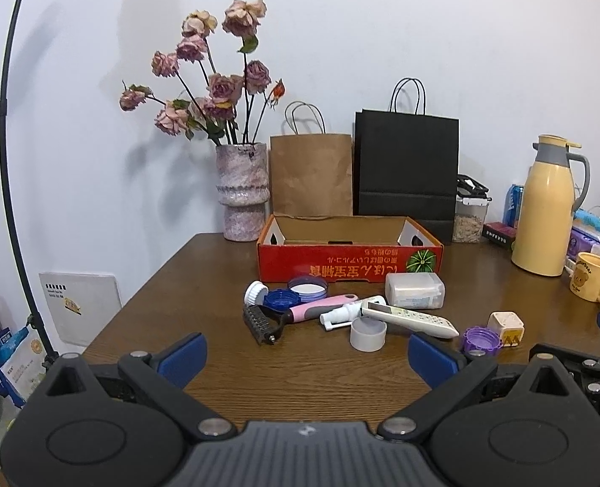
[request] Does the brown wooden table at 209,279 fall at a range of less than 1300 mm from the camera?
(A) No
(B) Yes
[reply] (B) Yes
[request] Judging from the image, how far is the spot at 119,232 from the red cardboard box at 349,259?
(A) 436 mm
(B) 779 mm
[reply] (B) 779 mm
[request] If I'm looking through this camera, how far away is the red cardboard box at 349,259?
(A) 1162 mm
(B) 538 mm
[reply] (B) 538 mm
